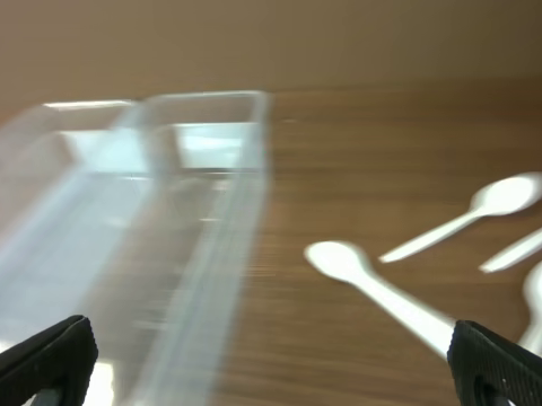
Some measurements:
[request] How far apart sideways are the gripper tips and the pale plastic utensil at pixel x=513, y=193, and in what direction? Answer in inches.
[reply] 8.9 right
[request] If the gripper moves 20 in in the direction it points, is it still short of the pale plastic utensil at pixel x=513, y=193, or not? (yes/no)
[reply] No
